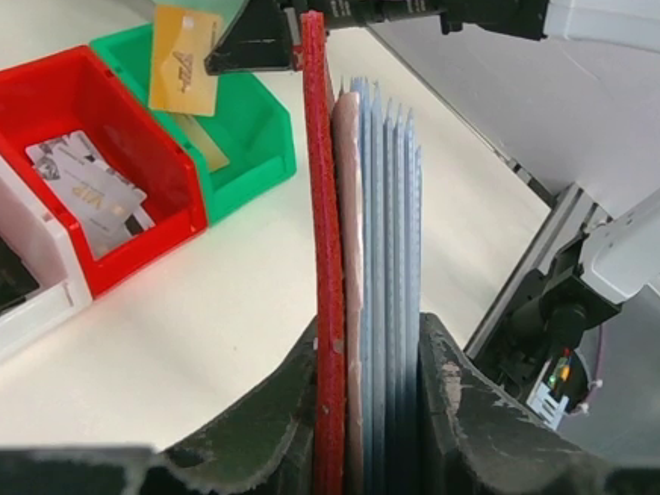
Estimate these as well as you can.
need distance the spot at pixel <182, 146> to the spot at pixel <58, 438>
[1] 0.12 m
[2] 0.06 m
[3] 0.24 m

[3] 0.24 m

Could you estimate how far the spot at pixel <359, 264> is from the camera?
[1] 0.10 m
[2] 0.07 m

[1] 0.10 m

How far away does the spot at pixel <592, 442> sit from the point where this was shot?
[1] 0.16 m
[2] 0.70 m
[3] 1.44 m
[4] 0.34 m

[2] 0.70 m

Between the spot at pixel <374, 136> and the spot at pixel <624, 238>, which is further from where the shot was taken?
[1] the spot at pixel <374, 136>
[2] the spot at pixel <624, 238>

[2] the spot at pixel <624, 238>

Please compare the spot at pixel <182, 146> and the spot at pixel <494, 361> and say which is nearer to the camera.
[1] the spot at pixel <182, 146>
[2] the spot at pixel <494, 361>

[1] the spot at pixel <182, 146>

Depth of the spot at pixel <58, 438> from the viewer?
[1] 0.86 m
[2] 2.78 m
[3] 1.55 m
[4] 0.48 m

[4] 0.48 m

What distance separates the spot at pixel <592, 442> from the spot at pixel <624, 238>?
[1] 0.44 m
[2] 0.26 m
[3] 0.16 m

[2] 0.26 m

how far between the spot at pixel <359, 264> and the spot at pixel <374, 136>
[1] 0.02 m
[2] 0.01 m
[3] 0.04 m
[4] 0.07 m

[1] 0.02 m

